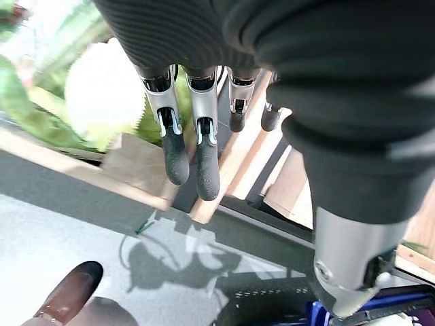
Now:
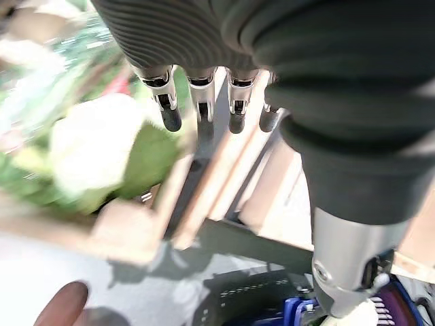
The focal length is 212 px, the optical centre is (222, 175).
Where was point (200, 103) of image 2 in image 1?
moved
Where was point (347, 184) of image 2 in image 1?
on the gripper
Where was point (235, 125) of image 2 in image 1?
on the gripper
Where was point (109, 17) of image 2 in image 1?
on the gripper
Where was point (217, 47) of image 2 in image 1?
on the gripper
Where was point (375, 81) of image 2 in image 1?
on the gripper
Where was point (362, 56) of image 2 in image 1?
on the gripper
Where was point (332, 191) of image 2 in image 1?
on the gripper
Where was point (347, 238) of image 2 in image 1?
on the gripper
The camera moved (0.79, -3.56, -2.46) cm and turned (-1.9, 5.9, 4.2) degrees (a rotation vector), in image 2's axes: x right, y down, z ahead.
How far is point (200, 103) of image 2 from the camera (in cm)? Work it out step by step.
Same point in image 1: it moved, so can't triangulate
Depth: about 15.3 cm
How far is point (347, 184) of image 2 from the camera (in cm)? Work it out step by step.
Same point in image 1: it moves with the camera, so can't triangulate
Depth: about 6.8 cm
